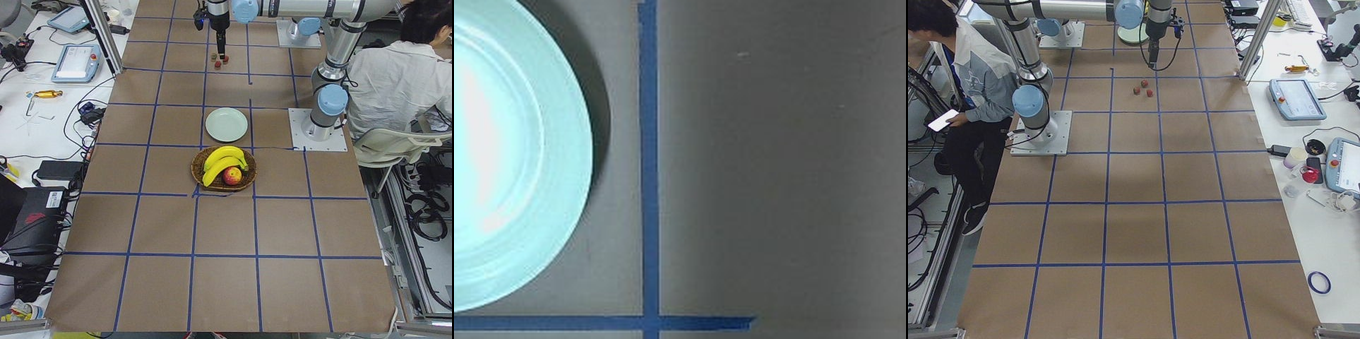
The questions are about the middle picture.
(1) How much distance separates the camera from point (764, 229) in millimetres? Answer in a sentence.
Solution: I'd estimate 452 mm.
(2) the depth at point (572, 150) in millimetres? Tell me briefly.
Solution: Close to 421 mm.
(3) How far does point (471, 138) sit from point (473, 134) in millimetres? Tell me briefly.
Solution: Approximately 2 mm.
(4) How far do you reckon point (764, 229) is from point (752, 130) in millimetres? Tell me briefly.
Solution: ~60 mm
